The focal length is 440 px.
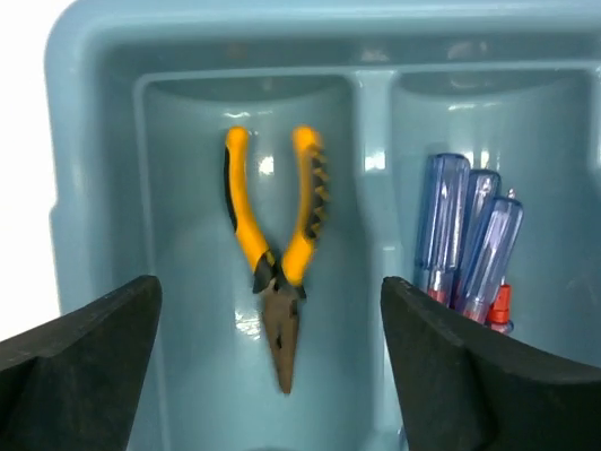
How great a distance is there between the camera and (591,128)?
226mm

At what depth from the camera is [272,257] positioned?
0.254 metres

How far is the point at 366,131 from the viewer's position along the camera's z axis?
0.705 feet

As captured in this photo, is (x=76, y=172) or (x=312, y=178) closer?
(x=76, y=172)

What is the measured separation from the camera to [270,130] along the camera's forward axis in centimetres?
25.3

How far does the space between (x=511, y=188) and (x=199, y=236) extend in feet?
0.596

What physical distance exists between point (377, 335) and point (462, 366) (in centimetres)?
12.4

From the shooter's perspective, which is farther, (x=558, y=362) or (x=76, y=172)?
(x=76, y=172)

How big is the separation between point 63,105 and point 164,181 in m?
0.071

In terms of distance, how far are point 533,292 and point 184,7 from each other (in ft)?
0.777

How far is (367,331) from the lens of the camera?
8.09 inches

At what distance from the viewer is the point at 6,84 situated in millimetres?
246

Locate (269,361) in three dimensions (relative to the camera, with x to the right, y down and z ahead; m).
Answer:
(-0.019, 0.082, 0.266)

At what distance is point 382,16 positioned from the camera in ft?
0.570

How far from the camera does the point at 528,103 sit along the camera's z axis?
24.6 cm

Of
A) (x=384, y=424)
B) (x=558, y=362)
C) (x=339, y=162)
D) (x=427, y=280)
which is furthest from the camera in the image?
(x=427, y=280)

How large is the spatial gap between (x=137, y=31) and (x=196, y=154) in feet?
0.285

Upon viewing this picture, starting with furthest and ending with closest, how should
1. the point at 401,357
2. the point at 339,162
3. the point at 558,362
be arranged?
the point at 339,162
the point at 401,357
the point at 558,362

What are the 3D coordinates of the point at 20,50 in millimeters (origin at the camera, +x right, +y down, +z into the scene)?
(-159, -99, 245)

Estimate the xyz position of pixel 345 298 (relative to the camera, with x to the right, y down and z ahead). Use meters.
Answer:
(0.024, 0.040, 0.242)

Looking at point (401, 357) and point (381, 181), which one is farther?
point (381, 181)

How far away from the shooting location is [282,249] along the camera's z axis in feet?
0.851

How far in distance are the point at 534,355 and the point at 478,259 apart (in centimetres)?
17.9
